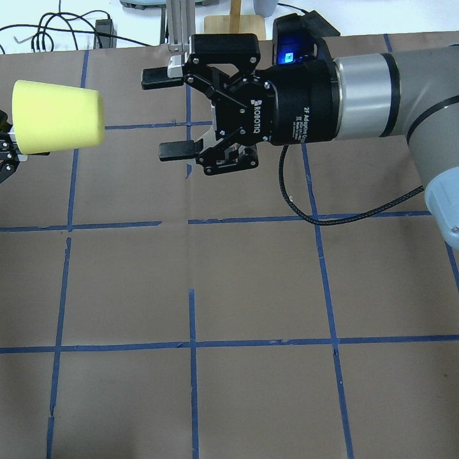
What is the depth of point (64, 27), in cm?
121.3
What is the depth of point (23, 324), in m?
0.819
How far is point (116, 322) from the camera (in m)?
0.806
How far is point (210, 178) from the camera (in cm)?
91.9
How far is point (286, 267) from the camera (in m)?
0.834
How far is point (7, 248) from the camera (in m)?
0.881
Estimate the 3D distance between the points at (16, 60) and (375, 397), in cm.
106.2
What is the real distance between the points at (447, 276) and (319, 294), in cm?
23.5
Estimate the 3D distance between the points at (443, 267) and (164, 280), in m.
0.516
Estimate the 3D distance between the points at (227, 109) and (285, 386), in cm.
52.1
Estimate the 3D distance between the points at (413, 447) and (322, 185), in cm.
48.4
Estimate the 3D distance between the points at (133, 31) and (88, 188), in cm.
54.1
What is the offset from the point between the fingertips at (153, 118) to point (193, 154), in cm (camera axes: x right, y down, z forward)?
4.1, 3.1, 2.5
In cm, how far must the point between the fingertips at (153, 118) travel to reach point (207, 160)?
7.2
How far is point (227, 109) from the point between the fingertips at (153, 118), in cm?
7.8
